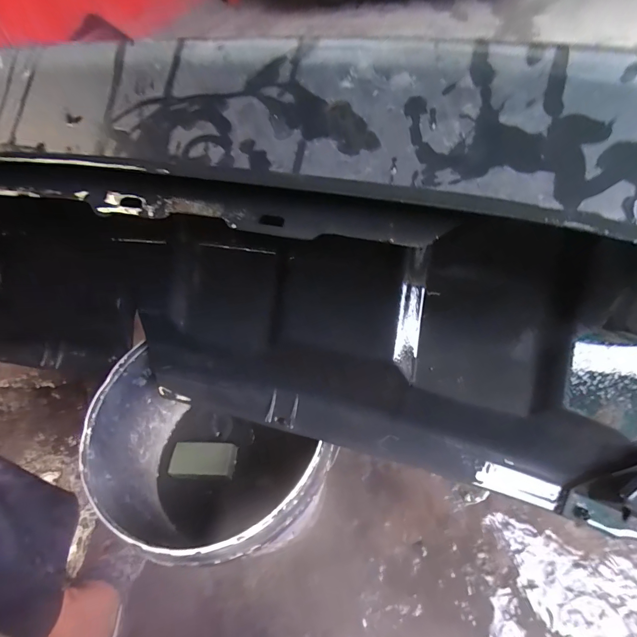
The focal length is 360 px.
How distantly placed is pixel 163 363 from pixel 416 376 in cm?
31.6

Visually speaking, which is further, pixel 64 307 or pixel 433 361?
pixel 64 307

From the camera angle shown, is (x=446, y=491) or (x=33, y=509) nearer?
(x=33, y=509)

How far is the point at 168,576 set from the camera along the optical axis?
62.8cm

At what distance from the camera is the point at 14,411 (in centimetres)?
86.0

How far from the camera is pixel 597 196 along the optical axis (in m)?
0.178

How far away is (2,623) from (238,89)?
2.300ft

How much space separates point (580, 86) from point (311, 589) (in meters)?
0.740

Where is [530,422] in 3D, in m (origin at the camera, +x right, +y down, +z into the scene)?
(0.210, 0.104, 0.359)

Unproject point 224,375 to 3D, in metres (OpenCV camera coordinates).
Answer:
(-0.117, 0.071, 0.449)

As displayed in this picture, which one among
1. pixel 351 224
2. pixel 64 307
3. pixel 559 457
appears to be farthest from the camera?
pixel 64 307

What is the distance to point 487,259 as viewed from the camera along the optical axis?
330mm

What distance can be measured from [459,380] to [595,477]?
153 millimetres

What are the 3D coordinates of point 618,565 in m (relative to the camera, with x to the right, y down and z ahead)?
(0.513, 0.422, 0.619)

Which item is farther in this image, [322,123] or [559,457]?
[559,457]

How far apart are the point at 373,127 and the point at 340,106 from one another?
0.91 inches

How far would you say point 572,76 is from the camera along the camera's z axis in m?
0.189

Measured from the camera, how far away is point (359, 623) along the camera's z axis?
590mm

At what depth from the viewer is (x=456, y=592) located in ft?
1.999

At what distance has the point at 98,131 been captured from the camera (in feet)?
0.847

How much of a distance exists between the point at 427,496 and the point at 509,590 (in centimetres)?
18.3

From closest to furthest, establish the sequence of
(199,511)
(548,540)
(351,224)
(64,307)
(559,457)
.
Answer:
(351,224), (559,457), (64,307), (199,511), (548,540)

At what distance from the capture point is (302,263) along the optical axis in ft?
1.192
